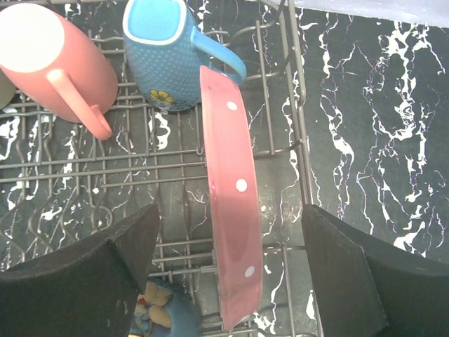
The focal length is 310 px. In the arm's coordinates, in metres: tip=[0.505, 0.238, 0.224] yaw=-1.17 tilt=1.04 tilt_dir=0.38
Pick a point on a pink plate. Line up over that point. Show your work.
Pink plate: pixel (228, 147)
Where the gripper would land: (230, 210)
Error right in the picture ≈ -0.001 m
Error up in the picture ≈ 0.034 m
Picture right, in the arm's axes = (cos(yaw), sin(yaw)) = (cos(-1.17), sin(-1.17)) = (0.390, -0.921)
Picture up, in the arm's axes = (-sin(yaw), cos(yaw)) = (0.921, 0.390)
Move = error right × picture right + error up × picture up = -0.001 × (0.390, -0.921) + 0.034 × (0.921, 0.390) = (0.031, 0.014) m
Goal = tip + move = (0.505, 0.238) + (0.031, 0.014) = (0.536, 0.252) m
Length of the move = √(0.031² + 0.014²) = 0.034 m
Lined up before the move (within 0.02 m)? 0.034 ≥ 0.02, so no
